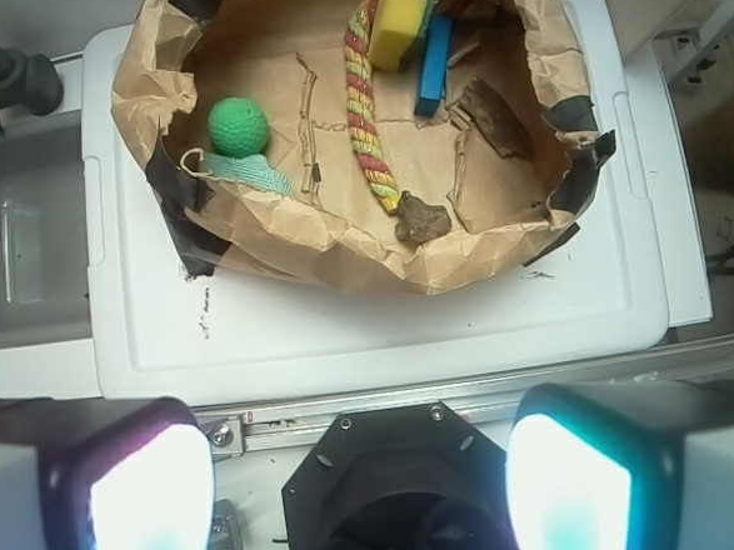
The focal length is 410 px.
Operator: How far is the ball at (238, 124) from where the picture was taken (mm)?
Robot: around 266mm
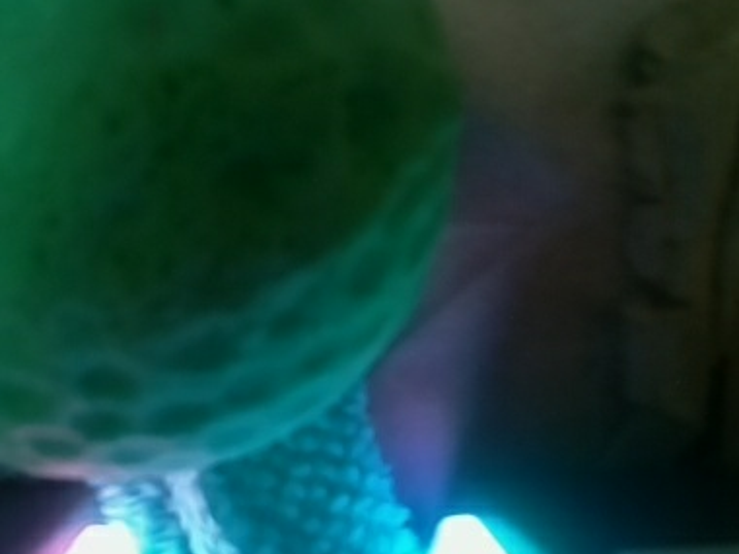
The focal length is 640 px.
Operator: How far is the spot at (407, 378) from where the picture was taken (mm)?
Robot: around 65mm
